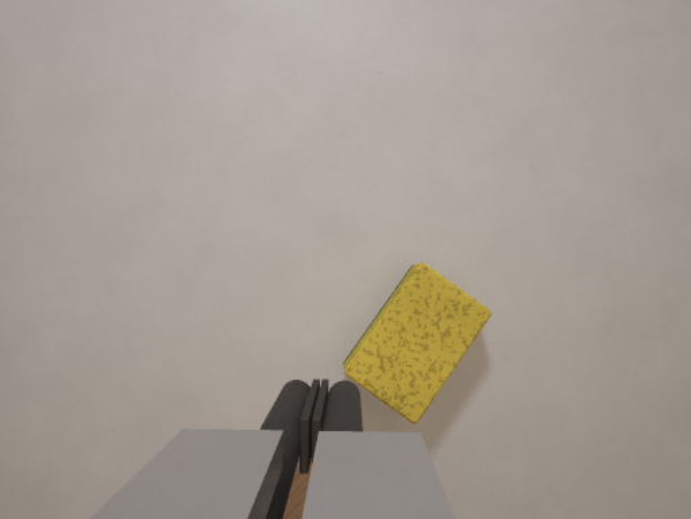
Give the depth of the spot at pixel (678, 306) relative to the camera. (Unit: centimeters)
37.0 cm.
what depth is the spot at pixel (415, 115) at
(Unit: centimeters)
37.2 cm.
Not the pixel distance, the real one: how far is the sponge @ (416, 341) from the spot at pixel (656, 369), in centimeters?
21.2 cm.
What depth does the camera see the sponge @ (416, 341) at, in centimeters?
32.5 cm.
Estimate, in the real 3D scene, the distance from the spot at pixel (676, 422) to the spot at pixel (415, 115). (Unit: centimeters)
33.4 cm.
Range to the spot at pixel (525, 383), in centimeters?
36.2 cm.
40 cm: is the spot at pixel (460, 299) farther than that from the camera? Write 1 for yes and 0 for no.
0
